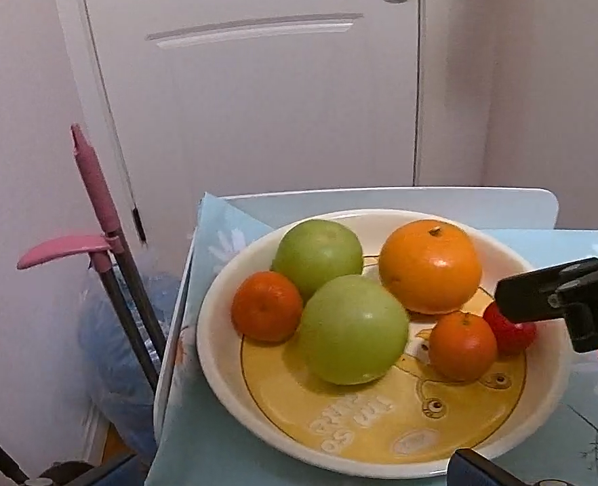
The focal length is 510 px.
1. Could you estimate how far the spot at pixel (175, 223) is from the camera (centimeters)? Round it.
I'd estimate 142 centimeters.
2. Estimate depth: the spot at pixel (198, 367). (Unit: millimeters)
I'd say 247 millimeters.
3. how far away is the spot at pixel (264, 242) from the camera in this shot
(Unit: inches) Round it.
About 13 inches from the camera.
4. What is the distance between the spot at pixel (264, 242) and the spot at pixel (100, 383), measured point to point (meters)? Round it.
Roughly 0.73 meters in a straight line.
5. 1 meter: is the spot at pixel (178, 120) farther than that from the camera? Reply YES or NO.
YES
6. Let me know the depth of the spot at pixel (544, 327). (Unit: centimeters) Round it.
26 centimeters from the camera.
